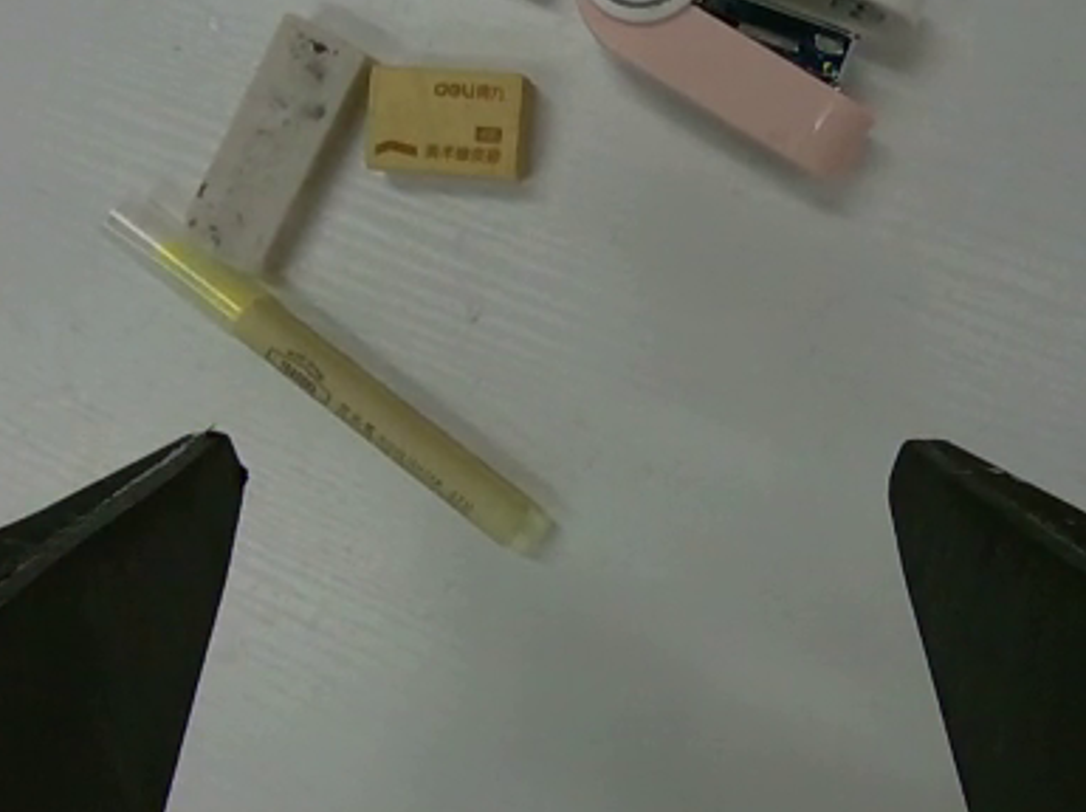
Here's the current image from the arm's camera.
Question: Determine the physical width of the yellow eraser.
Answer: Approximately 2.1 cm

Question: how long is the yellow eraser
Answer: Approximately 3.3 cm

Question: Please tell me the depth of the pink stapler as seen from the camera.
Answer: Approximately 20.9 cm

